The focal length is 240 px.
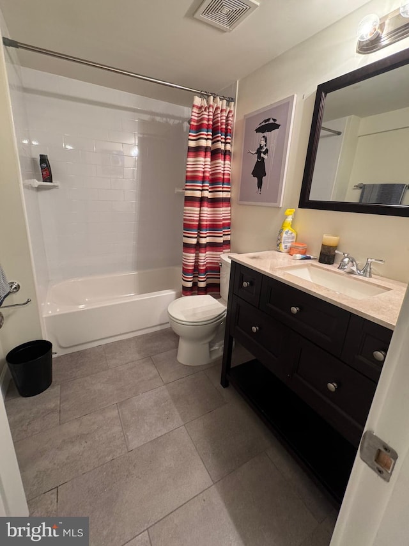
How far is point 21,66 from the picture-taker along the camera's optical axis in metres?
1.88

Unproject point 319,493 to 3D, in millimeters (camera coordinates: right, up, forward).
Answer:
(535, -1022, 1096)

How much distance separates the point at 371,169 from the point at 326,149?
310mm

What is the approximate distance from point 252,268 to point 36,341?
1540mm

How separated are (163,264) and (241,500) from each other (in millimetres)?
2313

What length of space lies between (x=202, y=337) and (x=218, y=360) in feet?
0.98

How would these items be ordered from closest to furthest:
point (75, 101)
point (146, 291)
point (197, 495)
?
point (197, 495) → point (75, 101) → point (146, 291)

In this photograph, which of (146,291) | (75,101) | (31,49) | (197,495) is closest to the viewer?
(197,495)

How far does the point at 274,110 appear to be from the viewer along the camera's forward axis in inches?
66.2

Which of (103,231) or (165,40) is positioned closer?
(165,40)

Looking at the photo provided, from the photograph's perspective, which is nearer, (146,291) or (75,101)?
(75,101)

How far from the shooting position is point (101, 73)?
75.8 inches

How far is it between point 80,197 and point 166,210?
0.90 metres

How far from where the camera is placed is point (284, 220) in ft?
5.64

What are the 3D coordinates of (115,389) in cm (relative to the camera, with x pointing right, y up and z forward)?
(-60, -78, 160)

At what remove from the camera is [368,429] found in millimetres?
362

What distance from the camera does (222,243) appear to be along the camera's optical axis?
2.20 metres

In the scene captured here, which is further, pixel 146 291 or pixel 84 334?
pixel 146 291

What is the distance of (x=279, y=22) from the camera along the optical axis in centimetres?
133

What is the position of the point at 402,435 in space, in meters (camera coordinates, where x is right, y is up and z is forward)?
(0.26, -0.22, 0.31)

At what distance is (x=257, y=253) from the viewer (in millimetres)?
1558

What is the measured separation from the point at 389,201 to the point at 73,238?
255 cm

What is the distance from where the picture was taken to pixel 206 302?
1881 mm
